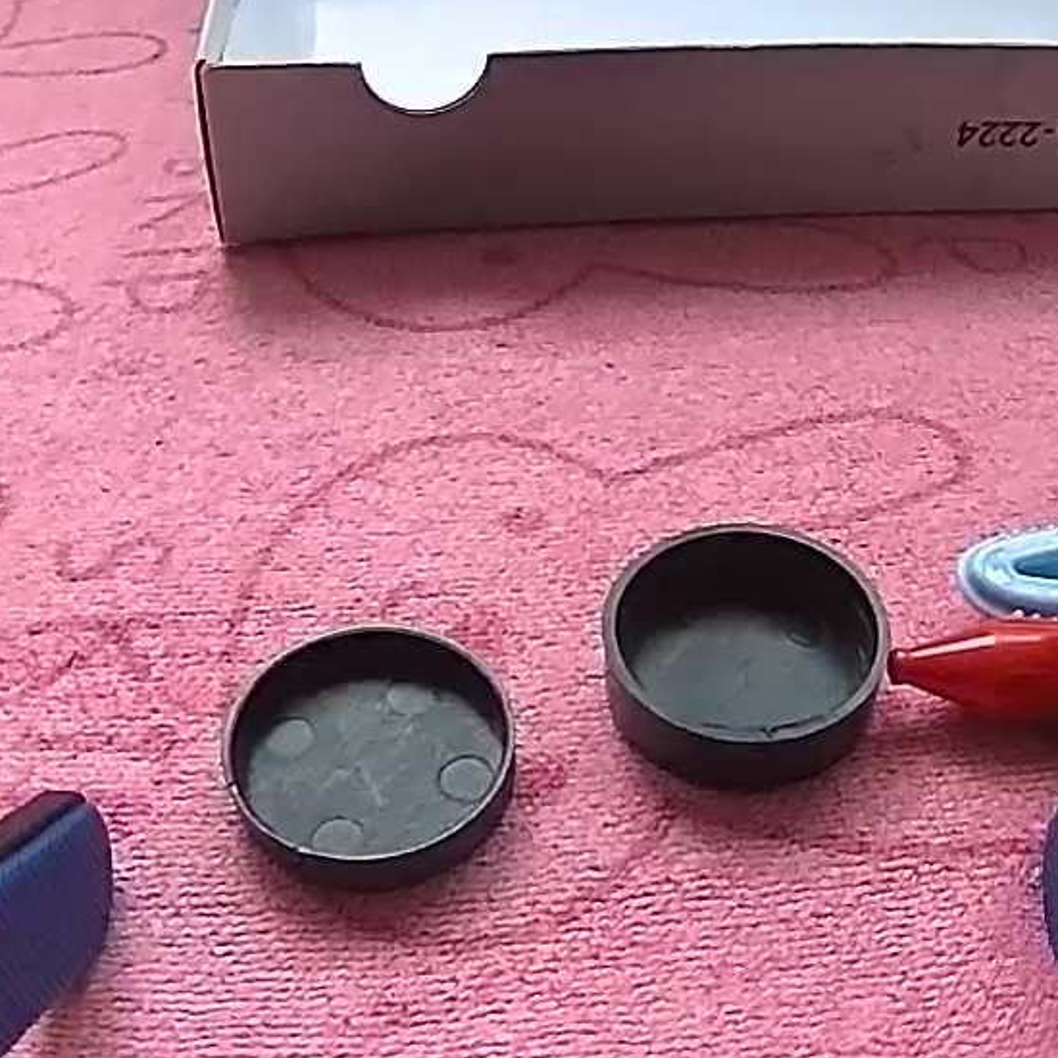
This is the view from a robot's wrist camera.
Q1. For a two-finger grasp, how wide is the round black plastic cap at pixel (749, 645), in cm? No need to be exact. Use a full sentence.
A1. To fit around the round black plastic cap at pixel (749, 645), the fingers should spread 3cm.

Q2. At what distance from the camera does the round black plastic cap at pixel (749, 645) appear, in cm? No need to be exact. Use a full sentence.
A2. Seen from the camera, the round black plastic cap at pixel (749, 645) lies at a depth of 17cm.

